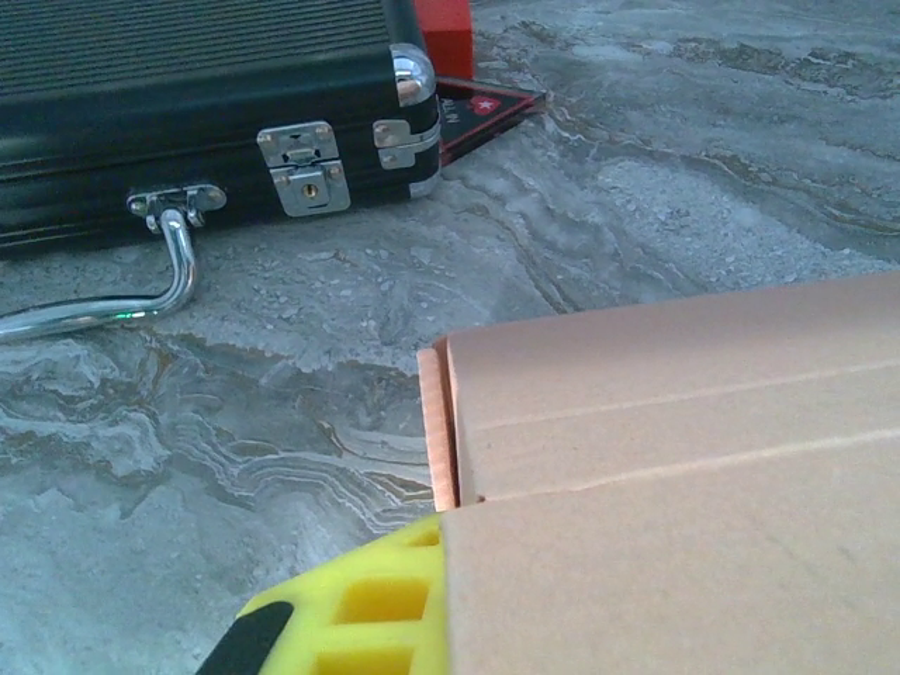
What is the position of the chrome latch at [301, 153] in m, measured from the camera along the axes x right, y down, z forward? -0.057, -0.067, 0.201
